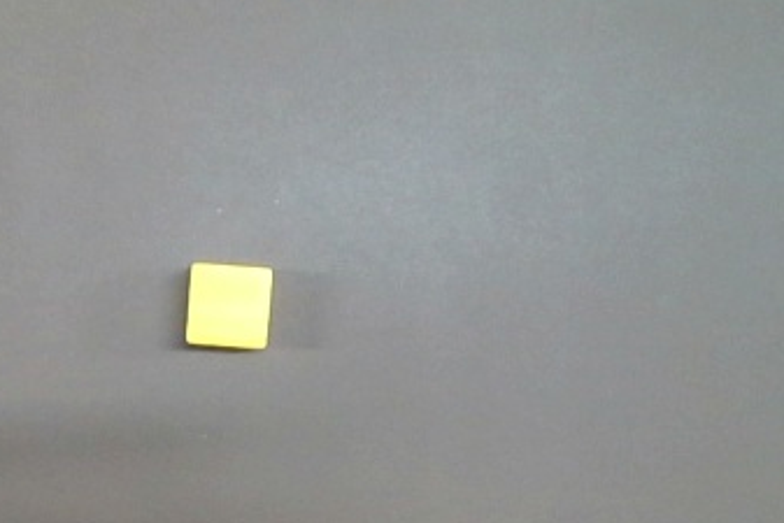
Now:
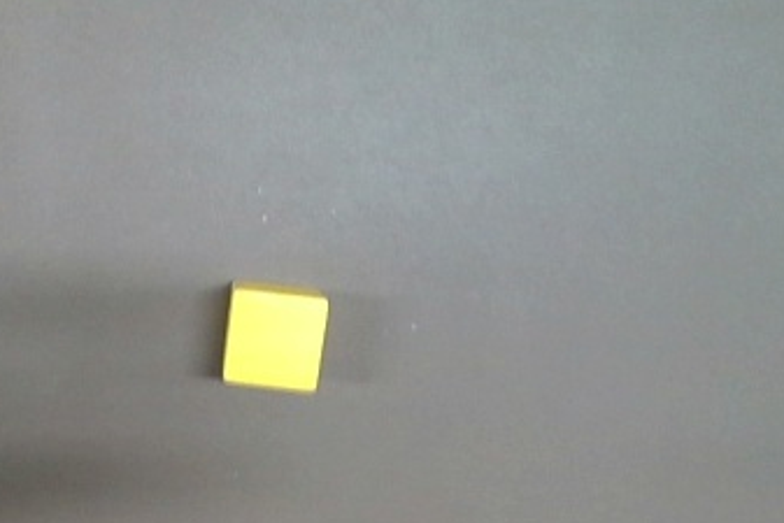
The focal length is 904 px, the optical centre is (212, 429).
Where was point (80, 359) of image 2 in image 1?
[67, 338]
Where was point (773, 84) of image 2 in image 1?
[641, 79]
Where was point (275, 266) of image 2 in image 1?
[228, 248]
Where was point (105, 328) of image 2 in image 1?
[88, 311]
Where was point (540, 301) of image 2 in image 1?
[461, 270]
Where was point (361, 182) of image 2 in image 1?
[300, 176]
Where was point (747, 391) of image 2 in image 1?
[650, 342]
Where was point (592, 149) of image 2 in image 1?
[493, 140]
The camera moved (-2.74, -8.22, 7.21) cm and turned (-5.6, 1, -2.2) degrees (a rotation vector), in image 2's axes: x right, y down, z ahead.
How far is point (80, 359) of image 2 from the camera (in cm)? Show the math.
Match in image 1: (67, 338)
Lens distortion: small
Corrected for the turn = (67, 338) rotated by (5.6, -1, 2.2) degrees = (54, 241)
Disparity in y = 241 - 359 = -118 px
Pixels from centre = 241 - 429 = -188 px
Depth = (focal length · move down - pixels from centre · move ahead) / disparity = (904 · (-8.22) - (-188) · 7.21) / (-118) = (-7430.88 - (-1355.48)) / (-118) = -6075.4 / (-118) = 51.5 cm
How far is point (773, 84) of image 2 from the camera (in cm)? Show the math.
Match in image 1: (641, 79)
Lens distortion: small
Corrected for the turn = (641, 79) rotated by (5.6, -1, 2.2) degrees = (655, -6)
Disparity in x = 655 - 773 = -118 px
Pixels from centre = 655 - 212 = 443 px
Depth = (focal length · move right - pixels from centre · move ahead) / disparity = (904 · (-2.74) - 443 · 7.21) / (-118) = (-2476.96 - 3194.03) / (-118) = -5670.99 / (-118) = 48.1 cm
